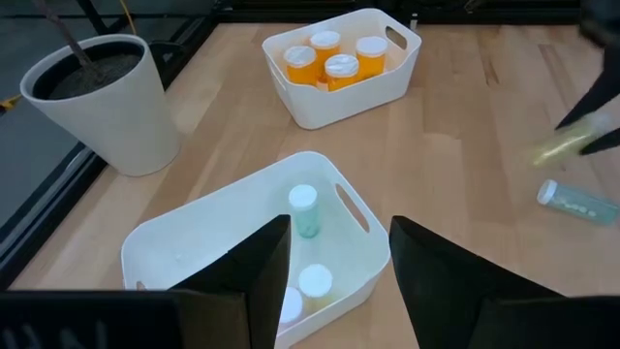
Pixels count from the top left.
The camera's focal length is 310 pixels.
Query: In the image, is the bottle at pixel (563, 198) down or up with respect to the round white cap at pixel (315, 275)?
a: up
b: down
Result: a
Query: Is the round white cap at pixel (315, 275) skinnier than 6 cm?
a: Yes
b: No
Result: a
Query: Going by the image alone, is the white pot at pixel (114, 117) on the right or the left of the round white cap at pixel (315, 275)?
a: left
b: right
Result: a
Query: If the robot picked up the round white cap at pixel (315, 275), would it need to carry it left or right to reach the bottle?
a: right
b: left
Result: a
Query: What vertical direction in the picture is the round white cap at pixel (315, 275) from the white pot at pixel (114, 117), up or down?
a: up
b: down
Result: b
